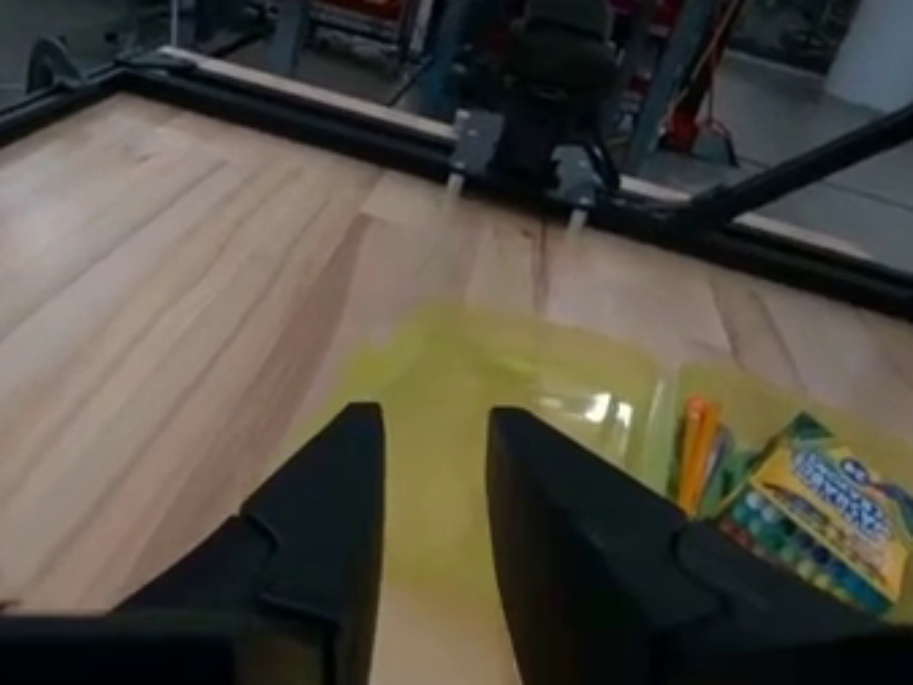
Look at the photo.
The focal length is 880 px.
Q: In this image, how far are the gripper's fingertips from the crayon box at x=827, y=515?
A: 34.6 cm
